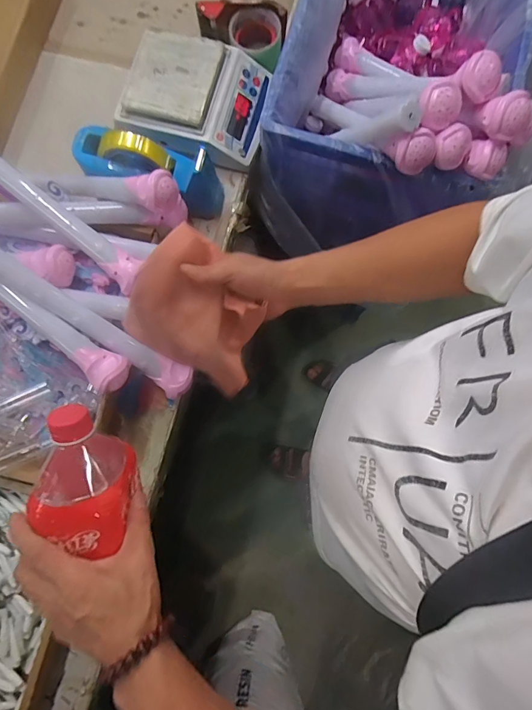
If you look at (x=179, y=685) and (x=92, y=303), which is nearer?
(x=179, y=685)

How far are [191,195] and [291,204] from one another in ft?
0.601

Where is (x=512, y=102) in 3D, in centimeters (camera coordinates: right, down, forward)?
(29.9, -30.7, 47.0)

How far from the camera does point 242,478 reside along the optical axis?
1.265 metres

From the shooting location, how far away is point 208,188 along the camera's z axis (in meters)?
0.574

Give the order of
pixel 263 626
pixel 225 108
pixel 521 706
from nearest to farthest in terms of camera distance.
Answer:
pixel 521 706 < pixel 225 108 < pixel 263 626

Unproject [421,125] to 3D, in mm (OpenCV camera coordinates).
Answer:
(194, -288, 485)

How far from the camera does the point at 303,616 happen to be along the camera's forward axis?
120.5 cm

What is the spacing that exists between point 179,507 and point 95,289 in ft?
2.917

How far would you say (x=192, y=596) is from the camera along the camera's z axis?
1.172 m

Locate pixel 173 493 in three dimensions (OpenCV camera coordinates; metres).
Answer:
(-0.287, 0.431, 1.231)

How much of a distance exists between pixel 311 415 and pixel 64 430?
104.4 centimetres

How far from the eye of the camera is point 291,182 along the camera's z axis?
0.642 meters

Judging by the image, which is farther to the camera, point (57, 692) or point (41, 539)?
point (57, 692)

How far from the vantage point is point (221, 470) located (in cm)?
126.1

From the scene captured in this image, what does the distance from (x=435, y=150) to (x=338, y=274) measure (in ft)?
0.837

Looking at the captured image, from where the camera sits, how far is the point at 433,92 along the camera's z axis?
479 mm

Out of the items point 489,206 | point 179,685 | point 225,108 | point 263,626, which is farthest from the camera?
point 263,626

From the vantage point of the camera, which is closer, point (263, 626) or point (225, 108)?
point (225, 108)

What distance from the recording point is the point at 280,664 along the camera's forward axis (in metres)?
1.083

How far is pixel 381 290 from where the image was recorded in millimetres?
396

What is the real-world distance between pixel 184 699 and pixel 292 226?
2.124 feet

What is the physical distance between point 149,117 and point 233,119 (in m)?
0.130
